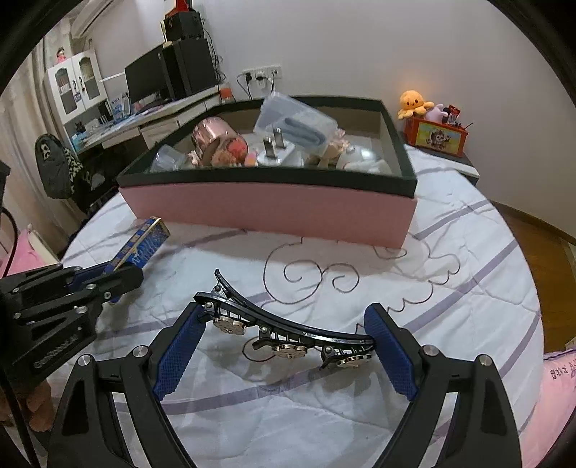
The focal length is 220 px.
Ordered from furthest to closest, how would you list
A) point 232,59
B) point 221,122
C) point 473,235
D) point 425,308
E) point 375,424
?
1. point 232,59
2. point 221,122
3. point 473,235
4. point 425,308
5. point 375,424

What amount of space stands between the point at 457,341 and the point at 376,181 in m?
0.11

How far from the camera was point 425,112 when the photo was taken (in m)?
0.74

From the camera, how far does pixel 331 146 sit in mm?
172

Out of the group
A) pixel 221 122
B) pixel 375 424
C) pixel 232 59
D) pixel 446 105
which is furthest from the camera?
pixel 232 59

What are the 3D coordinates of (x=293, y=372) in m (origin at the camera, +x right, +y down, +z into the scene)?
(0.005, 0.064, 0.101)

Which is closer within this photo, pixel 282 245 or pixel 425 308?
pixel 425 308

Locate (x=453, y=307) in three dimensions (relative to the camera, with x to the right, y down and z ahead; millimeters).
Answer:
(106, 38, 105)

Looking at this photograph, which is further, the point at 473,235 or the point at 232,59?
the point at 232,59

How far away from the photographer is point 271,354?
0.360 feet

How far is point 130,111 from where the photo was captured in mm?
1328

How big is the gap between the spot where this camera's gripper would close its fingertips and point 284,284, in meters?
0.02

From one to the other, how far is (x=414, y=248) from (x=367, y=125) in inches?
8.53

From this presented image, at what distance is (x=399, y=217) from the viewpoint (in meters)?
0.12

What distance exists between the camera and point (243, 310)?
9.5cm

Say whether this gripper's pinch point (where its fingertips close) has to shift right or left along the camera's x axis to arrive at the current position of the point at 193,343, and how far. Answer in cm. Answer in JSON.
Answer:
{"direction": "left", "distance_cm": 4.3}

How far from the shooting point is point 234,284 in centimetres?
14.3

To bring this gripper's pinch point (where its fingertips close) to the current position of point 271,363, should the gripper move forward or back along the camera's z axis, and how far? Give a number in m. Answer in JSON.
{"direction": "back", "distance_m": 0.023}

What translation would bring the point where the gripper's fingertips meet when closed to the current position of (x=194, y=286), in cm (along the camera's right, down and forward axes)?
(-6.3, -0.8, 1.6)

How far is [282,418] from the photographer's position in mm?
84

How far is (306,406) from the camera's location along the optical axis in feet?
0.29

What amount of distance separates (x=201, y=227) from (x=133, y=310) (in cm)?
9.3

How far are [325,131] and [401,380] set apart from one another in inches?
6.36

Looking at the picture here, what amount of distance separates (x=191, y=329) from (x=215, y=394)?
43mm

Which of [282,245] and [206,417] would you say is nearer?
[206,417]

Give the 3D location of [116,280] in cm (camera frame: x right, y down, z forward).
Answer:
(-11.1, 2.3, 11.6)

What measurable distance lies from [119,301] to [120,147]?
7.041 feet
